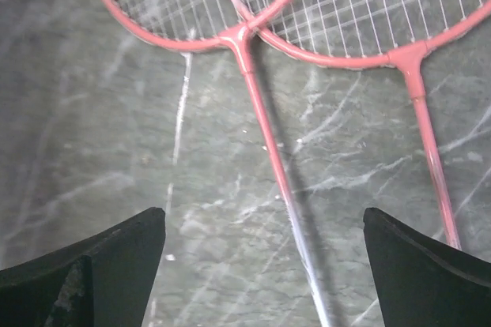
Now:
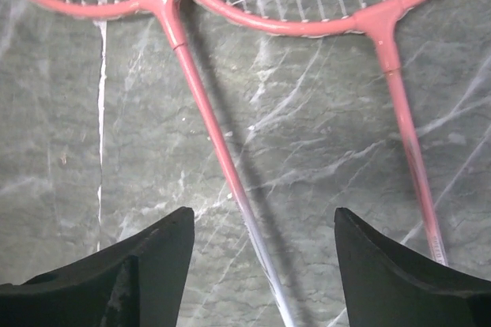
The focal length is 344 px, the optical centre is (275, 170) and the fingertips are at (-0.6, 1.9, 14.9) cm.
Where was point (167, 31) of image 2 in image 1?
[239, 61]
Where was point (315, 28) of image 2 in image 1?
[356, 62]
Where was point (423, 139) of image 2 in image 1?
[444, 156]
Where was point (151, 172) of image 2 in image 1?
[214, 174]
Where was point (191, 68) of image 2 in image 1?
[255, 90]
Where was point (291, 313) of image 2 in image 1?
[324, 305]
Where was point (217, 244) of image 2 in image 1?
[263, 238]
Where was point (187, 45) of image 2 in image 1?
[253, 72]
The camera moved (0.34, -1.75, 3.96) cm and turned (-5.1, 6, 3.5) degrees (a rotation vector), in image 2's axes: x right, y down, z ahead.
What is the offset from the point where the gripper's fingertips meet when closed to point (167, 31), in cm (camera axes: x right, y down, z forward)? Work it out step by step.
Same point in image 1: (239, 61)
Lens distortion: small
Without the rotation = (239, 61) rotated by (5.1, -6, -3.5) degrees = (192, 28)
Disparity in x = 192 - 167 = 25 px
Pixels from centre = 192 - 275 = -83 px
Depth = (focal length * move right - pixels from centre * move ahead) / disparity = (344 * 0.34 - (-83) * 3.96) / 25 = (116.96 - (-328.68)) / 25 = 445.64 / 25 = 17.8 cm
Right of the camera = (x - centre x) * depth / focal length = (167 - 275) * 17.8 / 344 = -5.6 cm
Down from the camera = (y - centre y) * depth / focal length = (31 - 170) * 17.8 / 344 = -7.2 cm
From the fingertips = (right, down, depth) - fingertips = (-5.6, -7.2, 17.8) - (-0.6, 1.9, 14.9) = (-5.0, -9.1, 2.9) cm
Between the fingers? no
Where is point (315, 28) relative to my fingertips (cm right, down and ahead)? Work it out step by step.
Same point in image 1: (356, 62)
Lens distortion: small
Without the rotation = (356, 62) rotated by (5.1, -6, -3.5) degrees = (313, 26)
Disparity in x = 313 - 315 = -2 px, too small to triangulate
Depth ≈ 16.3 cm
Right of the camera = (x - centre x) * depth / focal length = (315 - 275) * 16.3 / 344 = 1.9 cm
Down from the camera = (y - centre y) * depth / focal length = (28 - 170) * 16.3 / 344 = -6.7 cm
From the fingertips = (right, down, depth) - fingertips = (1.9, -6.7, 16.3) - (-0.6, 1.9, 14.9) = (2.5, -8.6, 1.4) cm
Between the fingers? no
